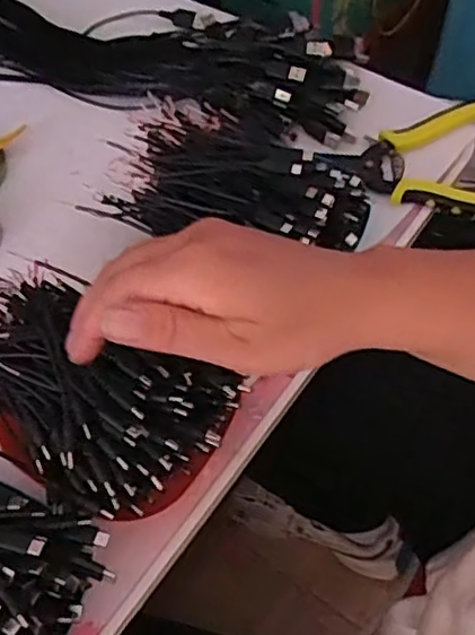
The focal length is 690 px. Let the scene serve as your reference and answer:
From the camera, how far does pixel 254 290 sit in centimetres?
29.5

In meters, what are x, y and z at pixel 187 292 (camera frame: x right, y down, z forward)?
(-0.021, -0.011, 0.295)

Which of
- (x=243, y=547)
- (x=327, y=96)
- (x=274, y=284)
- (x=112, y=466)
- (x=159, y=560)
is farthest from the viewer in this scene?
(x=243, y=547)

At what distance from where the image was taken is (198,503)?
426 mm

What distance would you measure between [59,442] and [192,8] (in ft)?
1.530

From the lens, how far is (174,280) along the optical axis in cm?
29.5

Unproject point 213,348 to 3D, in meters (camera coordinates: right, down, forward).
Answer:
(-0.010, 0.013, 0.297)

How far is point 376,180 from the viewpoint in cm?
54.8

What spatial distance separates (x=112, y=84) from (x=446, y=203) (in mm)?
301

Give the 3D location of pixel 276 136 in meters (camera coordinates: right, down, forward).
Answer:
(0.031, -0.147, 0.575)

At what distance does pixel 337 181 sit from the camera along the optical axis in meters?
0.469

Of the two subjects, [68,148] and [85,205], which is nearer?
[85,205]

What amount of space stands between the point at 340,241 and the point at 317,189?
0.048m

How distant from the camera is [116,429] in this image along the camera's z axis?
0.367 m

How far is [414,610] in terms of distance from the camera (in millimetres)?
438

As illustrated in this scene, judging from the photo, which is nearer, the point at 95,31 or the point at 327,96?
the point at 327,96

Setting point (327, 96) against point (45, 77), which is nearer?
point (327, 96)

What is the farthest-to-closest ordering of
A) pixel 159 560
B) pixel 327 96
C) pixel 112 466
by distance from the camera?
pixel 327 96
pixel 159 560
pixel 112 466

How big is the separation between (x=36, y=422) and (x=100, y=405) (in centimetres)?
5.0

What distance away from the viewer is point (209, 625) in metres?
0.874

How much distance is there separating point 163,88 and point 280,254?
33.9 cm

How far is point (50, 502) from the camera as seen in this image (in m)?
0.386

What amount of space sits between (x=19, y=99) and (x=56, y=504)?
401 millimetres
